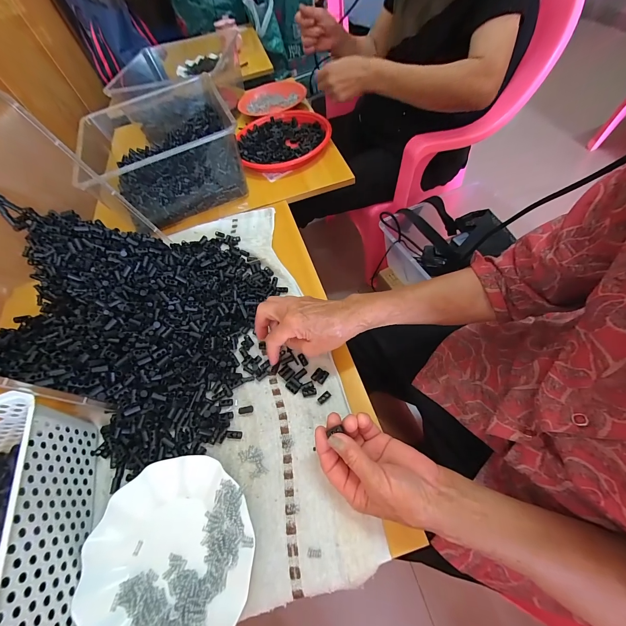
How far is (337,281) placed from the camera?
118.9 centimetres

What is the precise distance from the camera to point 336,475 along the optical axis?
29.9 centimetres

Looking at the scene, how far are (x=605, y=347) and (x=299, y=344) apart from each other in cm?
29.9

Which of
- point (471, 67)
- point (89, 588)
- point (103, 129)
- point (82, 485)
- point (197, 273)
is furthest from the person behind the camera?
point (103, 129)

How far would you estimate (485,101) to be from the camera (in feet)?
1.89

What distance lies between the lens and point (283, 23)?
4.186 feet

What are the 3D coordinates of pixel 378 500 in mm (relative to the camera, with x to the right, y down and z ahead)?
(60, 174, 263)

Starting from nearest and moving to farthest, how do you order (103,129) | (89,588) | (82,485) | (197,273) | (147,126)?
(89,588) < (82,485) < (197,273) < (103,129) < (147,126)

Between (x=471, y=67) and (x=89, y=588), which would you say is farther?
(x=471, y=67)

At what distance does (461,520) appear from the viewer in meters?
0.26

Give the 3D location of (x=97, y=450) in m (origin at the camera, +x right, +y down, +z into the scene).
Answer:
(-0.281, 0.180, 0.371)

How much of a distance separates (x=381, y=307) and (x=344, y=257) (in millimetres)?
856

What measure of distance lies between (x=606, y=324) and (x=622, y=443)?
10.9cm

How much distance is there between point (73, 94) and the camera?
1.14 m

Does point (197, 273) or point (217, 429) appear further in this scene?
point (197, 273)

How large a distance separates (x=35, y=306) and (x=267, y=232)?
379 millimetres

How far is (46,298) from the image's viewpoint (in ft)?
1.42

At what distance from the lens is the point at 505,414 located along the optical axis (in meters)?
0.34

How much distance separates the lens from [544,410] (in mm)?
287

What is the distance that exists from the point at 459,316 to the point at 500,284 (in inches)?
2.39

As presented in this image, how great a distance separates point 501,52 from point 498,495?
2.338ft

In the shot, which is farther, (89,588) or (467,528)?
(89,588)

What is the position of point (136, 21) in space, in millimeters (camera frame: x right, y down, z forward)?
(-542, -895, 875)
